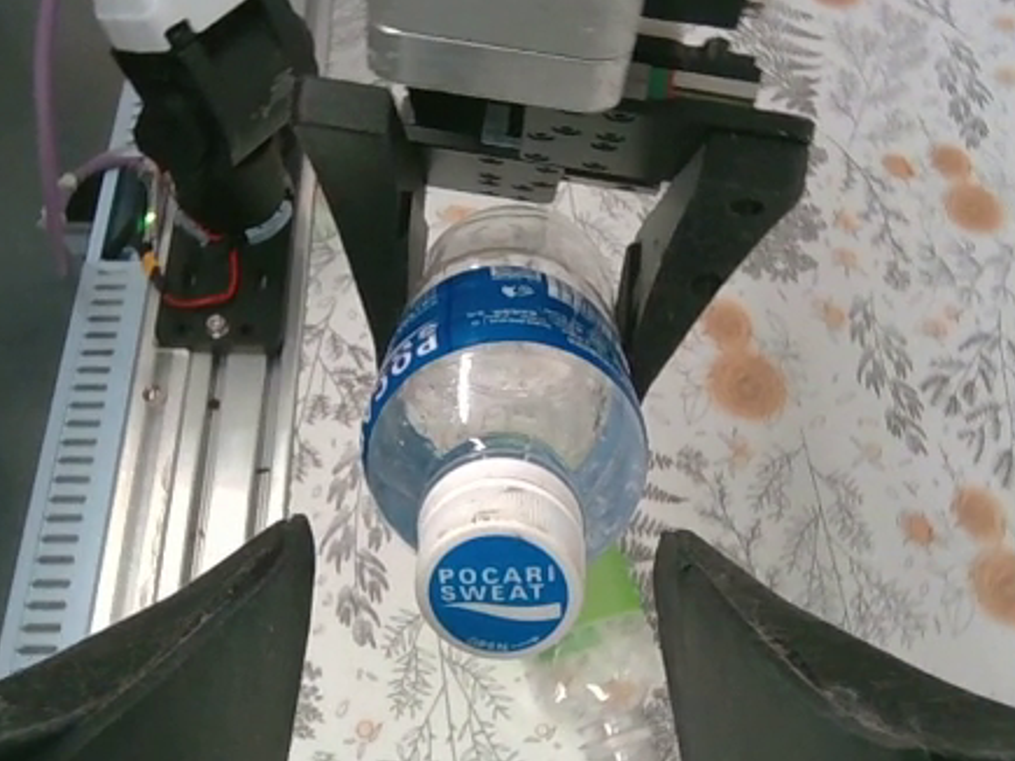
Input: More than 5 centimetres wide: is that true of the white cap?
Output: no
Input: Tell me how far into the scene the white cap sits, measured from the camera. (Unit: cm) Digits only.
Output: 15.6
